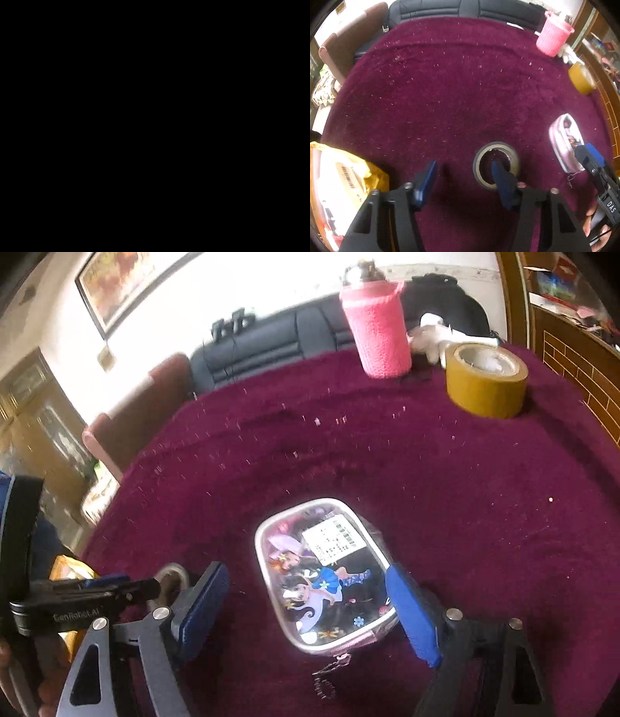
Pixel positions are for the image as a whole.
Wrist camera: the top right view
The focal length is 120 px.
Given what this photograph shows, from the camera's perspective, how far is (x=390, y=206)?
61 mm

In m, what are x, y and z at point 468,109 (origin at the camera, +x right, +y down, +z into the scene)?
(0.005, -0.028, 0.162)

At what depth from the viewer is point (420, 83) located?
0.175 meters

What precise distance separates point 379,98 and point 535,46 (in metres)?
0.438

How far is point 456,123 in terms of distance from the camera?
0.154 m

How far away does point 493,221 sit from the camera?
0.372 feet

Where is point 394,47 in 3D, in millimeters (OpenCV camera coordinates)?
(-183, -216, 214)

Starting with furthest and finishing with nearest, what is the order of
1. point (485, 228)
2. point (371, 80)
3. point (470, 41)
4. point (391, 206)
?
point (470, 41)
point (371, 80)
point (485, 228)
point (391, 206)

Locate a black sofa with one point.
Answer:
[465,8]

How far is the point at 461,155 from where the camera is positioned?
141mm

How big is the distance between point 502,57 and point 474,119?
0.168m

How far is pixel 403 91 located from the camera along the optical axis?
0.168m

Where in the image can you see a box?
[345,174]

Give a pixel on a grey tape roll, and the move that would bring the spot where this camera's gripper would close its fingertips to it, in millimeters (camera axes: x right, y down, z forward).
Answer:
(476, 165), offset (14, 4, -2)

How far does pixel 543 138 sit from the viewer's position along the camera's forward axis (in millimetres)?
155

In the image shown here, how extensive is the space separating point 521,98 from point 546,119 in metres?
0.058

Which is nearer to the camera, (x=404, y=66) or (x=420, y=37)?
(x=404, y=66)

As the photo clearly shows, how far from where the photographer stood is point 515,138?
0.500 feet

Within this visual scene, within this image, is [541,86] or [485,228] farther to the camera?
[541,86]

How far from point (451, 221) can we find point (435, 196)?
3.8 cm

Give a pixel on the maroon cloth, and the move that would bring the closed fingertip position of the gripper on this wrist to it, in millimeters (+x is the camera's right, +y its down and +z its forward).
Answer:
[445,87], offset (-29, -101, 43)
